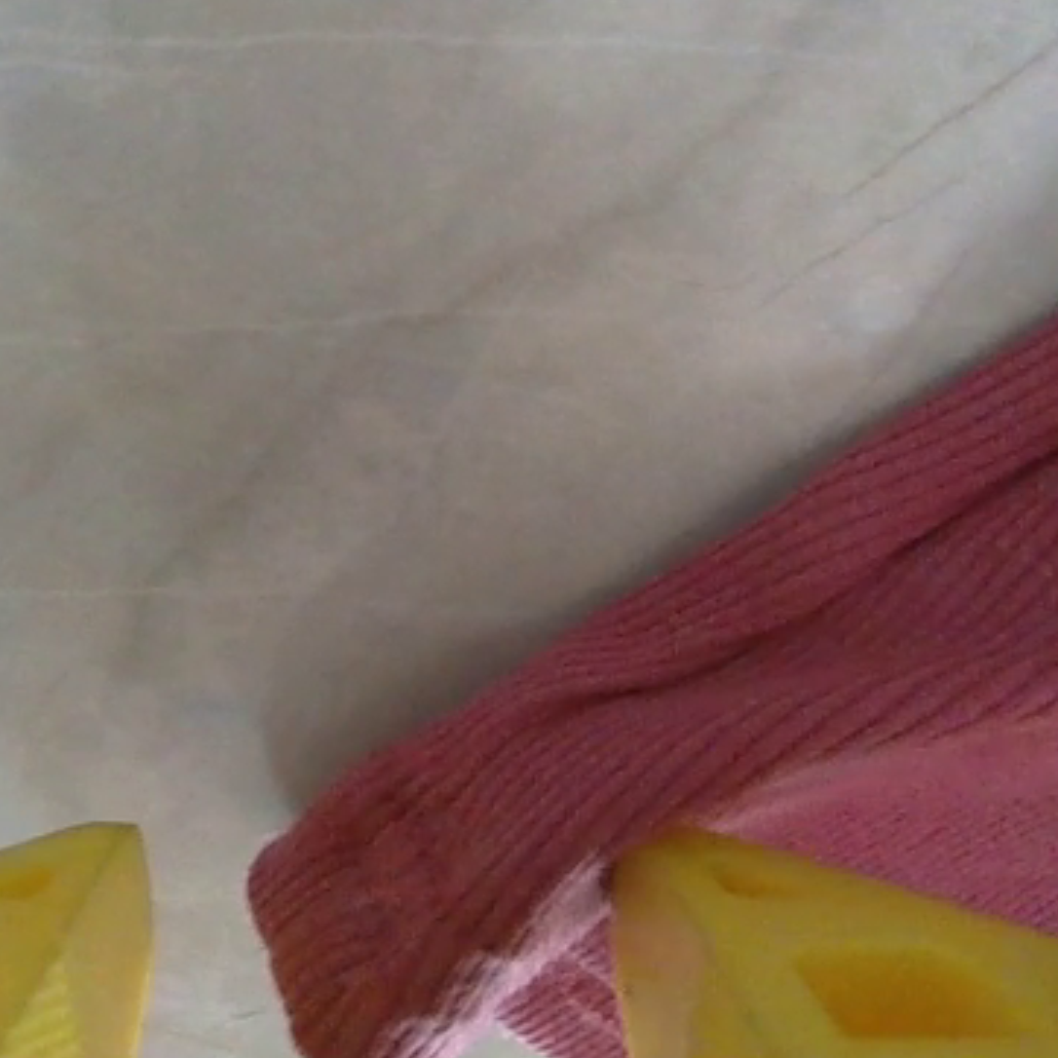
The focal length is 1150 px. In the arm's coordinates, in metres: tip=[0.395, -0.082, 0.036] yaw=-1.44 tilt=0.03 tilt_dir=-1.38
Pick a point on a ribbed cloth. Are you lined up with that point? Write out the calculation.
Ribbed cloth: at (1003, 673)
Going straight down, the gripper lands at: (381, 885)
Error right in the image ≈ 0.047 m
Error up in the image ≈ 0.019 m
Image right, in the arm's axes = (cos(yaw), sin(yaw)) = (cos(-1.44), sin(-1.44)) = (0.130, -0.991)
Image up, in the arm's axes = (-sin(yaw), cos(yaw)) = (0.991, 0.130)
Move = error right · image right + error up · image up = 0.047 · (0.130, -0.991) + 0.019 · (0.991, 0.130) = (0.025, -0.044) m
New position = tip + move = (0.395, -0.082) + (0.025, -0.044) = (0.420, -0.126) m
Distance to move = √(0.025² + (-0.044)²) = 0.051 m
Lined up (within 0.02 m)? 0.051 ≥ 0.02, so no
